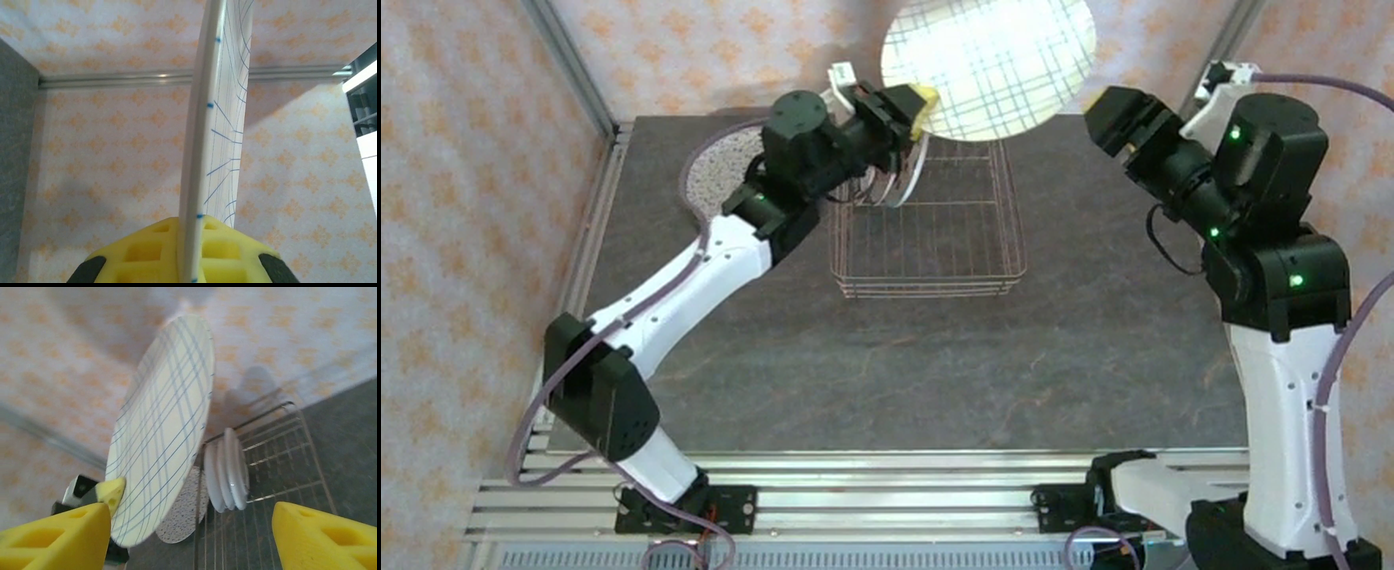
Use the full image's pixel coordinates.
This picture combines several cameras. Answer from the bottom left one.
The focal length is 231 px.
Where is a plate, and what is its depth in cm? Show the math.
Position in the image: (162, 434)
Opposite edges: (117, 543), (201, 318)
Size in the image = sqrt((201 - 117)^2 + (543 - 318)^2) = 240 px
Physical size: about 23.2 cm
Depth = focal length * physical size / size in the image = 231 * 23.2 / 240 = 22.3 cm
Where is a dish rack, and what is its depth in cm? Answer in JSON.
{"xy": [282, 464], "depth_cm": 62.1}
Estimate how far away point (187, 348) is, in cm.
23.5
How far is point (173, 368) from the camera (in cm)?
25.2
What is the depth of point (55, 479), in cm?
84.6
